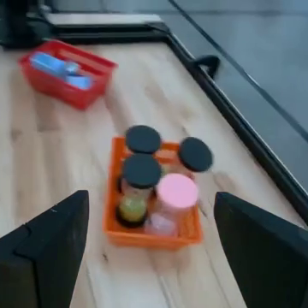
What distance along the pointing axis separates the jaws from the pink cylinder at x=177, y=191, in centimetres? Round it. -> Estimated 17 centimetres.
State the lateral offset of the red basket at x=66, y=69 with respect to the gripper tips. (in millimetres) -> Roughly 116 millimetres left for the red basket at x=66, y=69.
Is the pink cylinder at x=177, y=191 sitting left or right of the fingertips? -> Should be right.
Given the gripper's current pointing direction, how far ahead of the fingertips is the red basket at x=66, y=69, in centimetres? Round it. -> Something like 41 centimetres.
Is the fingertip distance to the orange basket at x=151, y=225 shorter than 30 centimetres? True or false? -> True.
